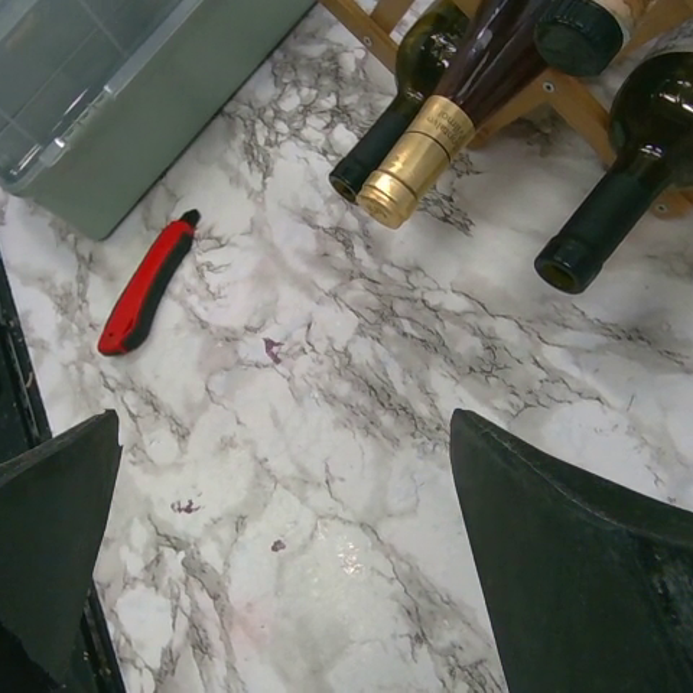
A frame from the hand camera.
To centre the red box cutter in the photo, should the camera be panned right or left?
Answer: Left
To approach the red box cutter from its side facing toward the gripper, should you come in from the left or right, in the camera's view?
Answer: Right
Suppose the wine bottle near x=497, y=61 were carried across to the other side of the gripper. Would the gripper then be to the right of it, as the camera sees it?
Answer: Yes
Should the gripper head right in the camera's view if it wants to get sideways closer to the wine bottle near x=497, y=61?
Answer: Yes
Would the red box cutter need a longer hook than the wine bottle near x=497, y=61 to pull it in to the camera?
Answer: Yes
